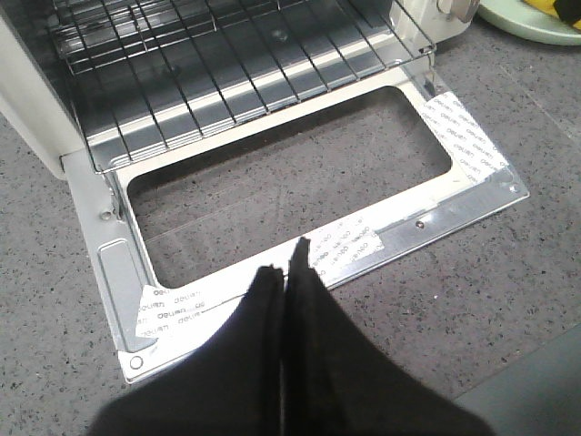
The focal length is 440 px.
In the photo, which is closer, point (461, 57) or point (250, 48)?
point (250, 48)

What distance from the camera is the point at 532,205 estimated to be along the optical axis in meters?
0.344

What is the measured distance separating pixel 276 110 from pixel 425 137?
128 mm

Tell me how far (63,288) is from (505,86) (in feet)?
1.300

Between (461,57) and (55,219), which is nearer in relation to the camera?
(55,219)

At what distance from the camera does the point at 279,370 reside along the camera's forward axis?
9.9 centimetres

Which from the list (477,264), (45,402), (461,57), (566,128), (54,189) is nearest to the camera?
(45,402)

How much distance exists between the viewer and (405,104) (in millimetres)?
377

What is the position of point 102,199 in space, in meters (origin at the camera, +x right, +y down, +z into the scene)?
(-0.124, -0.012, 0.296)

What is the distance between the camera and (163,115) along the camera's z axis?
0.325 meters

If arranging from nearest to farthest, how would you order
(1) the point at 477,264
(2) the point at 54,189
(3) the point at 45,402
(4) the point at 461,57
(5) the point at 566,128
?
(3) the point at 45,402 < (1) the point at 477,264 < (2) the point at 54,189 < (5) the point at 566,128 < (4) the point at 461,57

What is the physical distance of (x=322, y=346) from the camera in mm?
80

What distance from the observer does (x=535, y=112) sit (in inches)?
15.16

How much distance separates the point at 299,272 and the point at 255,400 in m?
0.058

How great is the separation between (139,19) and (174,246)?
7.53 inches

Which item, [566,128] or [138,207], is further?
[566,128]

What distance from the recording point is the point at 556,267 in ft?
1.054

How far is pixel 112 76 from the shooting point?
0.338m

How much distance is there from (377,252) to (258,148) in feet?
0.451

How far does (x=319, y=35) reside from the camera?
1.214ft

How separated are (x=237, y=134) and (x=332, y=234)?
0.102m

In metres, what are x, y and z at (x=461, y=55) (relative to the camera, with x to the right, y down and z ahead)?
(0.161, -0.153, 0.415)

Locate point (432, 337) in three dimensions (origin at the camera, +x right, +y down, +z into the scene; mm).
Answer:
(93, 78, 299)
